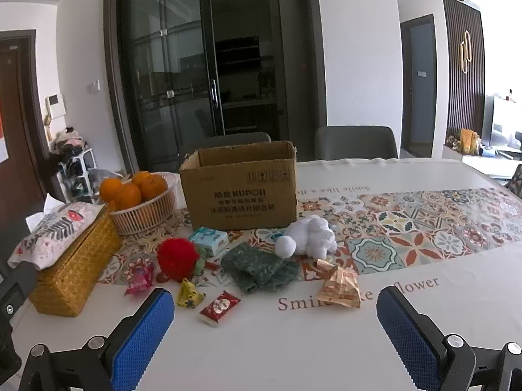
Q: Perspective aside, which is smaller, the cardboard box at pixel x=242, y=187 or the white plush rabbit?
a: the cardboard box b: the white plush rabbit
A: b
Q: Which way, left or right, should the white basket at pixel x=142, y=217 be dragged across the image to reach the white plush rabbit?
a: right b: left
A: a
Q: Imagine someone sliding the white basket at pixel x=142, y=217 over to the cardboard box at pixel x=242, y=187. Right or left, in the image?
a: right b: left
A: a
